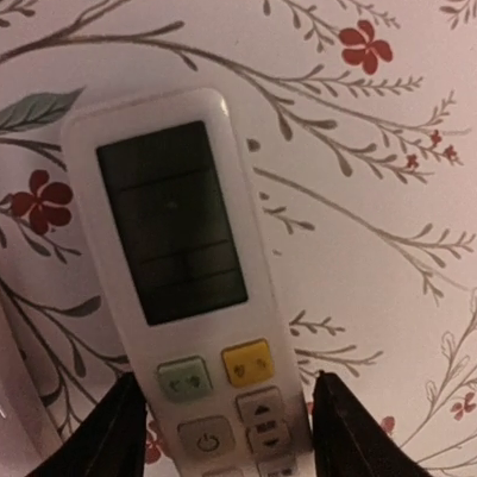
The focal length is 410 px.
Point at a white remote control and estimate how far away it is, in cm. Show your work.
Position in the image: (158, 170)
Edges: (111, 311), (269, 273)
Apparent span = sqrt((269 - 111)^2 + (311 - 273)^2) = 163 px
Physical span: about 3.3 cm
Depth = focal length * physical span / apparent span = 410 * 3.3 / 163 = 8.3 cm
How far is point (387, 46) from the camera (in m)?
0.097
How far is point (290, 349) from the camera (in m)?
0.084
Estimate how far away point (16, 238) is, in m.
0.092
